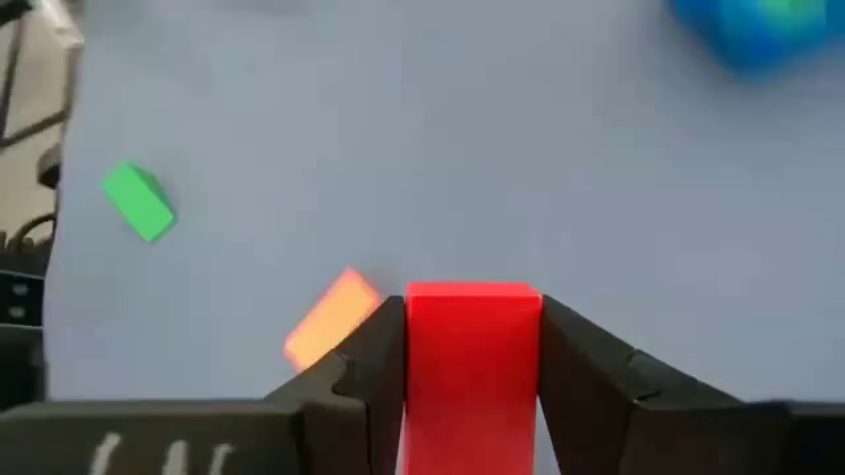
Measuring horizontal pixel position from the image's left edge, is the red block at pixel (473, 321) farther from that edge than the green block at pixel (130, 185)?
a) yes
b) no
a
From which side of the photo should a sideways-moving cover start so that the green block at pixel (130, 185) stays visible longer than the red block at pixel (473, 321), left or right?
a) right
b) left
a
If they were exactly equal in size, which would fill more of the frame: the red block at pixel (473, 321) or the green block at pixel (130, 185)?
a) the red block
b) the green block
a
